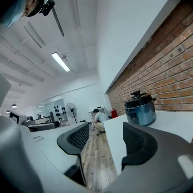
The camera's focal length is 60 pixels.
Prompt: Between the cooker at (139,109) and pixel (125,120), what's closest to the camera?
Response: the cooker at (139,109)

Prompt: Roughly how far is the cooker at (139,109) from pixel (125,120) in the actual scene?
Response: roughly 1.0 feet

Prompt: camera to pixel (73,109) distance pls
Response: roughly 10.2 feet

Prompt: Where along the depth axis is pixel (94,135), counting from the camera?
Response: roughly 5.6 feet

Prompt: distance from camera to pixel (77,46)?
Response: roughly 5.6 feet

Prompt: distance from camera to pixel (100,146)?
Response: roughly 3.7 feet

